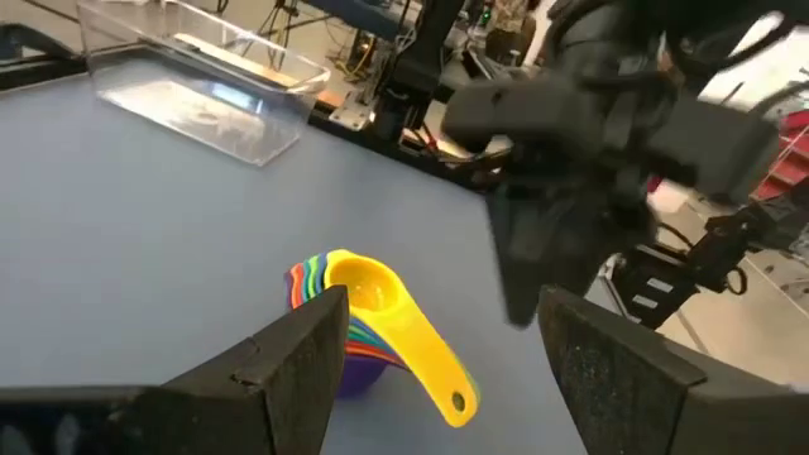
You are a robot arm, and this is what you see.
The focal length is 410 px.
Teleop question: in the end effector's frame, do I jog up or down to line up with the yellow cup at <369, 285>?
It's down.

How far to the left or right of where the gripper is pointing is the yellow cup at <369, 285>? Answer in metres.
Looks like 0.035 m to the left.

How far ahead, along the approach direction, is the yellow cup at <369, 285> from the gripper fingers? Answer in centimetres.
About 13.5 cm, forward only.

